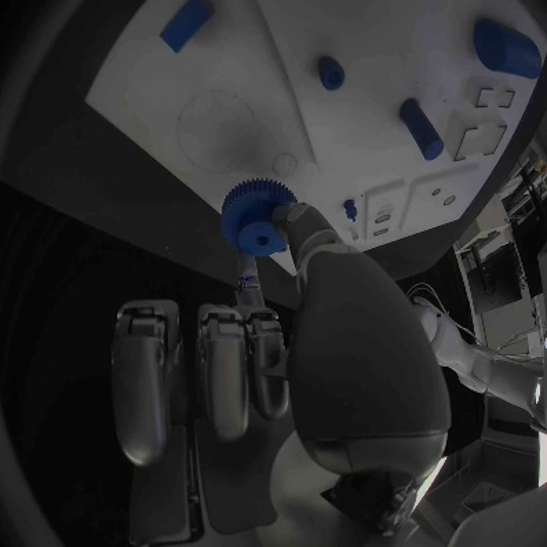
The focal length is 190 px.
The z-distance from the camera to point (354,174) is 7 in.
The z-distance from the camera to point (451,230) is 12 in.
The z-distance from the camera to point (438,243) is 14 in.
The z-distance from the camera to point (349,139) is 5 in.
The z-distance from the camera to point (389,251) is 14 in.
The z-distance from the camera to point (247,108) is 4 in.
